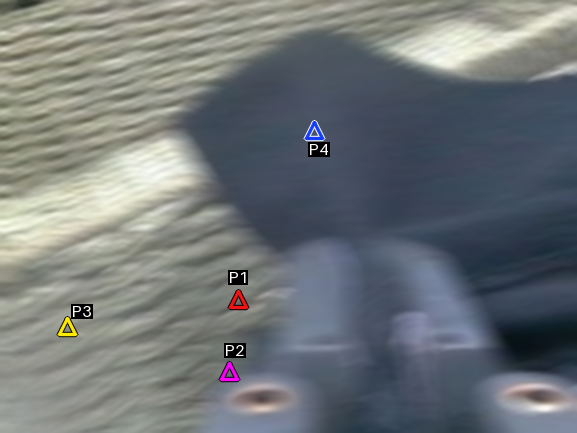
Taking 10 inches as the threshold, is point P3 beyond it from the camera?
No
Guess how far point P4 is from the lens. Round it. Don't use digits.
Six inches
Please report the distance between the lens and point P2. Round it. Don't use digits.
Eight inches
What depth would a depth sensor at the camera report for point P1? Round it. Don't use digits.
Eight inches
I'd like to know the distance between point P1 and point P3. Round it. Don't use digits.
Two inches
